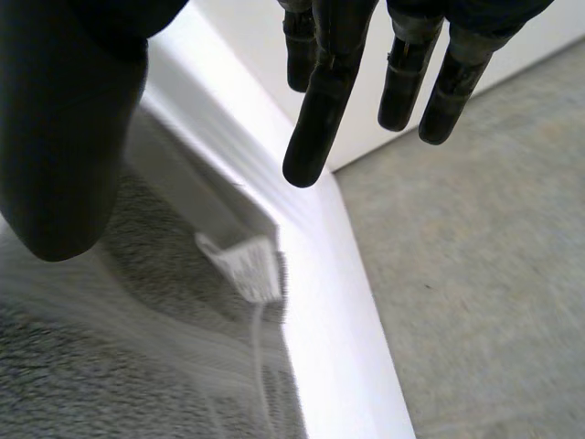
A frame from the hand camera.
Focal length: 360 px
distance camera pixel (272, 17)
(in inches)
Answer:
23.4 in
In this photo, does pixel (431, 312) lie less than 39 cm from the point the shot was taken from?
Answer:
no
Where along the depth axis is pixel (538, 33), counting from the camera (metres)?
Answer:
0.680 m
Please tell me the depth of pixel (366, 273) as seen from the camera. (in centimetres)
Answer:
71.1 cm
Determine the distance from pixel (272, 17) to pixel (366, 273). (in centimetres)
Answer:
49.3 cm
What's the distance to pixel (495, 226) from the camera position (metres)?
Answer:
0.620 m
